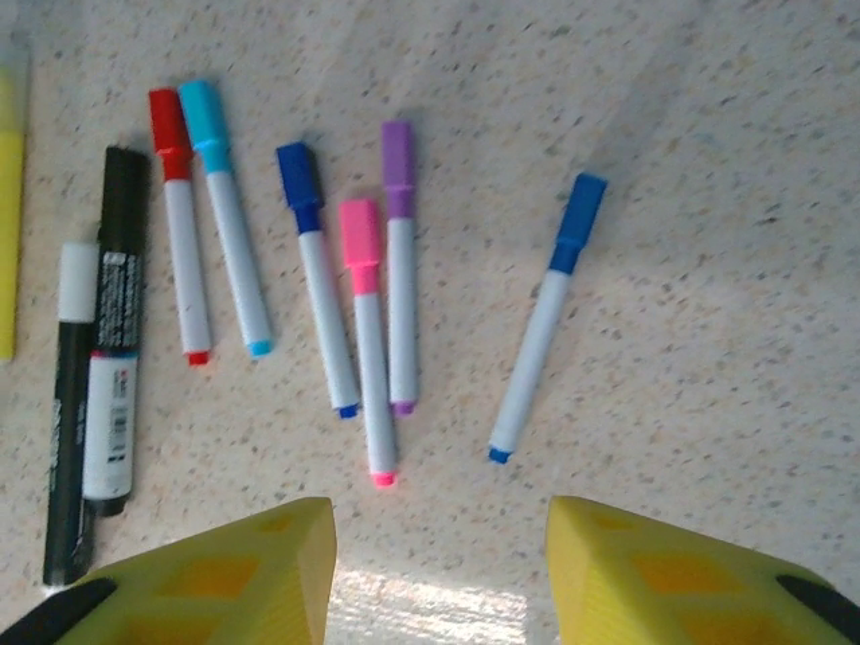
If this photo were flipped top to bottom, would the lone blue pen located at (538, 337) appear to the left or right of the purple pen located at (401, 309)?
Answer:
Right.
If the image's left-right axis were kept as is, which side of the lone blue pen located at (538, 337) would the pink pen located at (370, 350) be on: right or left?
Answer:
Left.
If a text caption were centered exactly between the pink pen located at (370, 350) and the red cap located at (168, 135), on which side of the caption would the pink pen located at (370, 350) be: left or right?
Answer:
Right.
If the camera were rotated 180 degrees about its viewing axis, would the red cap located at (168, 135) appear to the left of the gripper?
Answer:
No.
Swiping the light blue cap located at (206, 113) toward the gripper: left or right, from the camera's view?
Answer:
Right.
